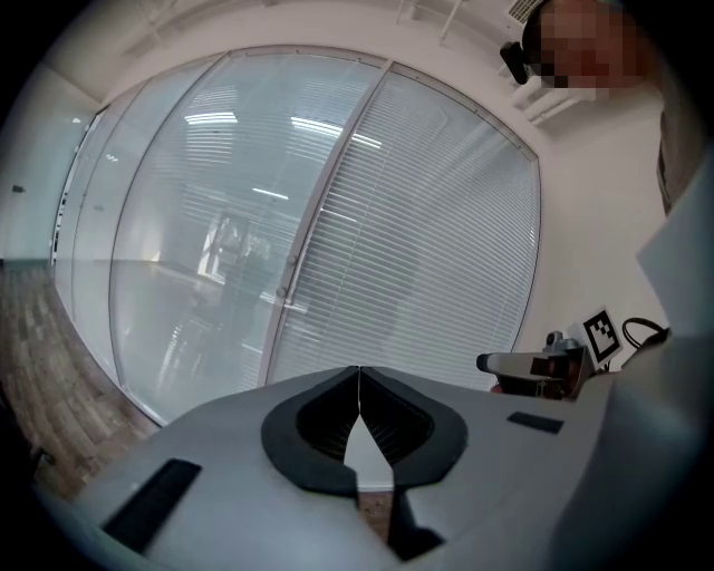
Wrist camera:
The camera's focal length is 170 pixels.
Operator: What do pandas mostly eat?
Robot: Bamboo
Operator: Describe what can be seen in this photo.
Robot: A wide fisheye view shows a room with a wood-look floor, white walls and a large glass partition with blinds behind part of it. Grey and black gripper parts fill the bottom of the view. On the right are a person with a blurred-out face and a device beside a black and white square marker.
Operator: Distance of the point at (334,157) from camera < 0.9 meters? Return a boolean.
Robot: true
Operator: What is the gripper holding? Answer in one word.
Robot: Nothing
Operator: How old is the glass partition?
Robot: The photo doesn't show how old the glass partition is.
